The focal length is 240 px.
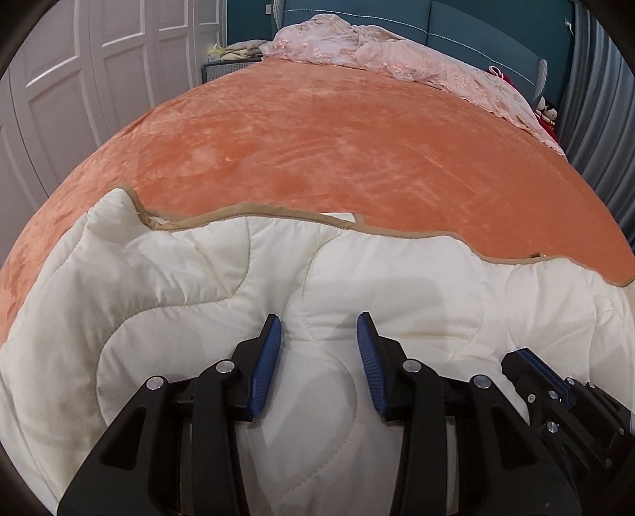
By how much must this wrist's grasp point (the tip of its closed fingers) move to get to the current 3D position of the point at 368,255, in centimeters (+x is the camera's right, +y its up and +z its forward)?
(2.9, 3.6, 0.7)

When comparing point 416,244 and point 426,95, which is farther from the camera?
point 426,95

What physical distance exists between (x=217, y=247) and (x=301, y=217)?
5.1cm

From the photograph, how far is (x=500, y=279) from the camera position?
14.1cm

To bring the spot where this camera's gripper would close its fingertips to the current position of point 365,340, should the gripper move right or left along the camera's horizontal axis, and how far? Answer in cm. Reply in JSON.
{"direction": "right", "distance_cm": 2.1}

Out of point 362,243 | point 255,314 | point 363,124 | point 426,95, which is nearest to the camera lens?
point 255,314

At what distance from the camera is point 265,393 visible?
7.6cm

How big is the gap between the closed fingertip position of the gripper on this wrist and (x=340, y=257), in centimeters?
3.8

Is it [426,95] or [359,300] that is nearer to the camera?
[359,300]

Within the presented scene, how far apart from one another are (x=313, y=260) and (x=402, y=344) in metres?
0.065

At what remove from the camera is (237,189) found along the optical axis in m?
0.209

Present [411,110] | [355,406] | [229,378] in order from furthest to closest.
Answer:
[411,110]
[355,406]
[229,378]

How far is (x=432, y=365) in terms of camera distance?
10.2 centimetres

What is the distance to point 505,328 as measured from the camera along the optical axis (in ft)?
0.387

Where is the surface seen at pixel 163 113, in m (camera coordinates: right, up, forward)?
(-0.308, 0.288, 0.349)

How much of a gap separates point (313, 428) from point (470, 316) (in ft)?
0.340

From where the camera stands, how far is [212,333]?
0.102m

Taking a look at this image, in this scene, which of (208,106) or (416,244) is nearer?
(416,244)

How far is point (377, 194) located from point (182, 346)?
0.671ft

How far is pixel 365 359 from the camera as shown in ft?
0.322

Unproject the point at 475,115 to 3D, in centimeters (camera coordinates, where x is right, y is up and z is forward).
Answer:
(55.0, 50.0, 61.4)

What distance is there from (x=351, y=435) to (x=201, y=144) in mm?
325

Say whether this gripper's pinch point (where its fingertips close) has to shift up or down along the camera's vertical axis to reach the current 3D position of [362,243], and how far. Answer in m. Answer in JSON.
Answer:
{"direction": "up", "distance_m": 0.044}

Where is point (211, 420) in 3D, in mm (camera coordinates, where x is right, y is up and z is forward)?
(-28, -43, 50)

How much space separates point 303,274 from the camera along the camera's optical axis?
12.9cm

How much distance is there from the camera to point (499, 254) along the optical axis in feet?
0.628
